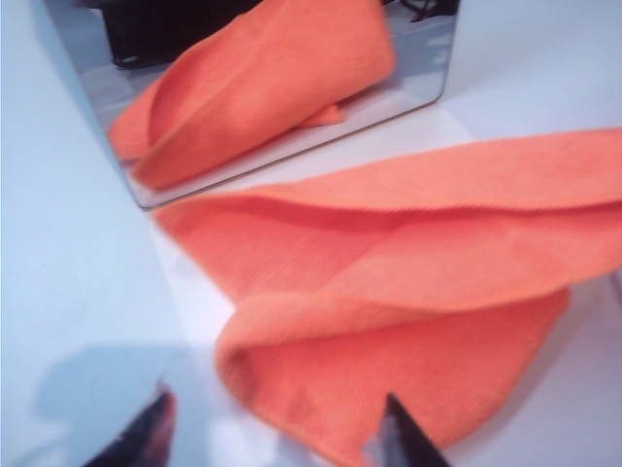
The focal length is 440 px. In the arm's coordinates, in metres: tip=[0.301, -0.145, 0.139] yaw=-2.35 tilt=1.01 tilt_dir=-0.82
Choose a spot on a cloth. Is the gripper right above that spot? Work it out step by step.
Cloth: pixel (409, 276)
Where the gripper would land: (273, 445)
Error right in the picture ≈ 0.053 m
Error up in the picture ≈ 0.063 m
Picture right, in the arm's axes = (cos(yaw), sin(yaw)) = (cos(-2.35), sin(-2.35)) = (-0.703, -0.711)
Picture up, in the arm's axes = (-sin(yaw), cos(yaw)) = (0.711, -0.703)
Move = error right × picture right + error up × picture up = 0.053 × (-0.703, -0.711) + 0.063 × (0.711, -0.703) = (0.008, -0.082) m
Goal = tip + move = (0.301, -0.145) + (0.008, -0.082) = (0.309, -0.227) m
Length of the move = √(0.008² + (-0.082)²) = 0.082 m
Lined up (within 0.02 m)? 0.082 ≥ 0.02, so no
